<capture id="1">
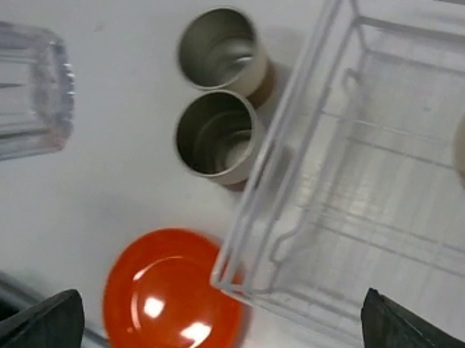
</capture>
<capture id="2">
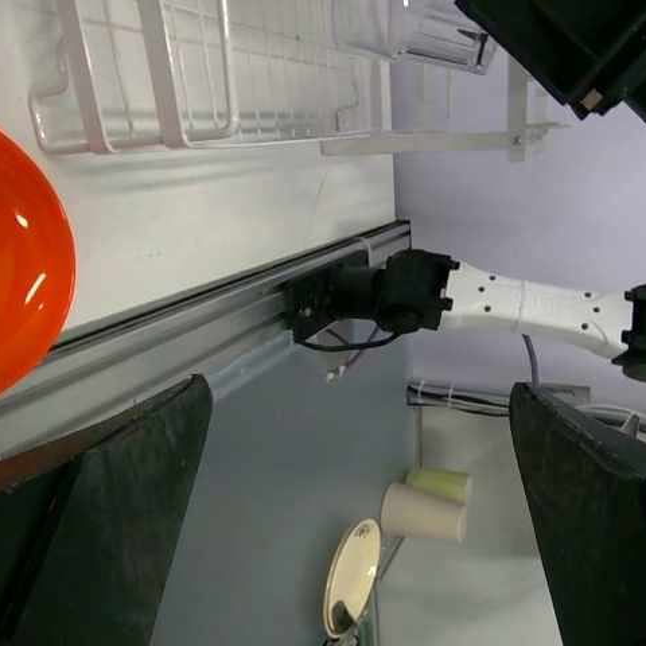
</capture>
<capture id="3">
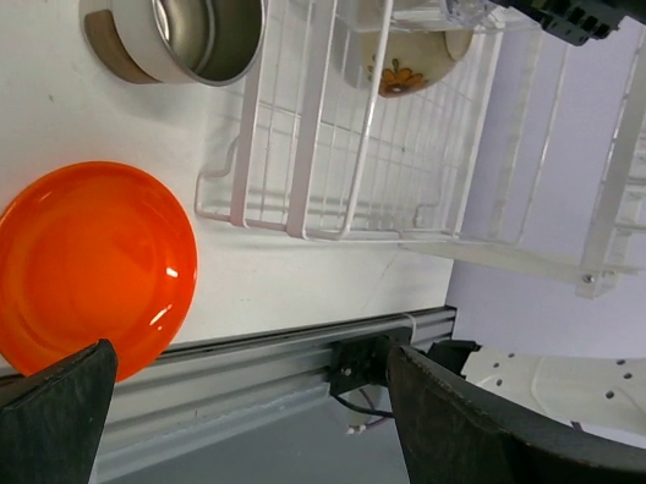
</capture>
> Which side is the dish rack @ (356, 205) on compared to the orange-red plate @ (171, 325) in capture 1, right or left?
Right
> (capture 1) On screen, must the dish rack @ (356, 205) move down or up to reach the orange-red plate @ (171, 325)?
Down
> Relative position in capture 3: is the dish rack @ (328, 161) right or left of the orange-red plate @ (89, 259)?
Right
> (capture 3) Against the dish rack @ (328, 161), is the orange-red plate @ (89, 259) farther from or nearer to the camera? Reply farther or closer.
Closer
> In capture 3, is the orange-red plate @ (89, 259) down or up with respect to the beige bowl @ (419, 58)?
Down
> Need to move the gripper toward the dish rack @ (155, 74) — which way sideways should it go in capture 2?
Left
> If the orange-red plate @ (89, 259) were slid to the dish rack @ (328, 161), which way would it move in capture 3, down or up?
Up
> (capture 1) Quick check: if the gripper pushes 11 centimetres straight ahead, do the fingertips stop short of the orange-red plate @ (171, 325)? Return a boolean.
True
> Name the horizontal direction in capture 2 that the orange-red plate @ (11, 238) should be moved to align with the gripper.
Right
